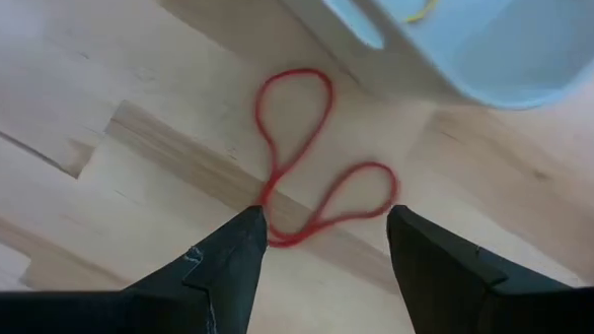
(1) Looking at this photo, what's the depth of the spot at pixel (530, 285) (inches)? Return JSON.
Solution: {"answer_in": 2.3}
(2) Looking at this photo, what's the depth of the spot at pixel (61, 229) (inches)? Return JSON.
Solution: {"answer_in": 6.3}
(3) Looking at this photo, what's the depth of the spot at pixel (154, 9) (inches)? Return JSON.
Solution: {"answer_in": 5.9}
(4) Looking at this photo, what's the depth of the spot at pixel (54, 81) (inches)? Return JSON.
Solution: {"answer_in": 5.9}
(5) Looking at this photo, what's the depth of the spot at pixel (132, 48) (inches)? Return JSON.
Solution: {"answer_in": 6.0}
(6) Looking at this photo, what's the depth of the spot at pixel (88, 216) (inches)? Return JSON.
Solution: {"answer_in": 6.3}
